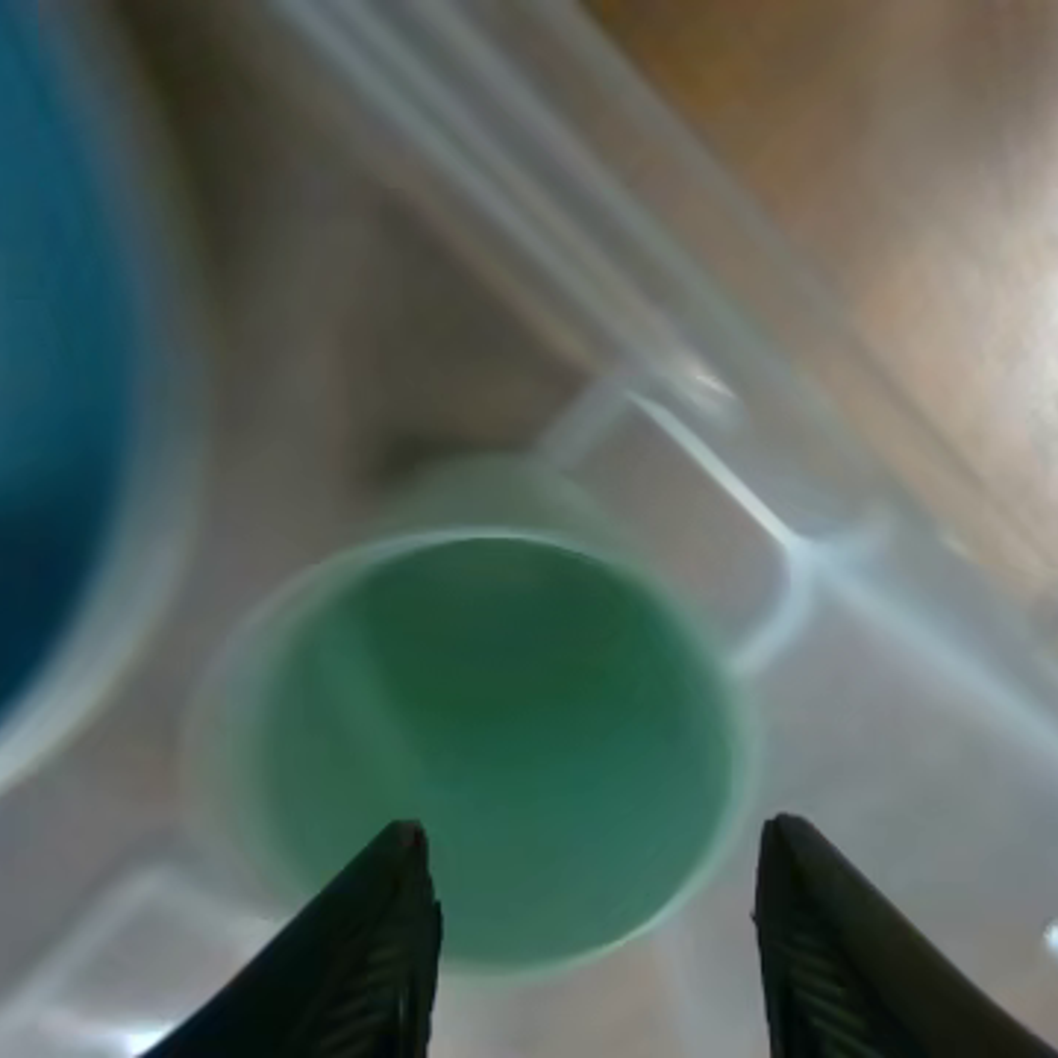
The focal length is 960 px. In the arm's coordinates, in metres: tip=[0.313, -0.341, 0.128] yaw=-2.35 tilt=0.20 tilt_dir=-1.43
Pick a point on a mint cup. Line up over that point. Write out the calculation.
Mint cup: pixel (474, 689)
Spot straight below the gripper: (530, 512)
Gap right in the image ≈ -0.014 m
Gap up in the image ≈ -0.038 m
Image right, in the arm's axes = (cos(yaw), sin(yaw)) = (cos(-2.35), sin(-2.35)) = (-0.703, -0.711)
Image up, in the arm's axes = (-sin(yaw), cos(yaw)) = (0.711, -0.703)
Move = gap right · image right + gap up · image up = -0.014 · (-0.703, -0.711) + (-0.038) · (0.711, -0.703) = (-0.017, 0.037) m
Target = tip + move = (0.313, -0.341) + (-0.017, 0.037) = (0.296, -0.304) m
Length of the move = √((-0.017)² + 0.037²) = 0.041 m
Lined up already (within 0.02 m)? 0.041 ≥ 0.02, so no
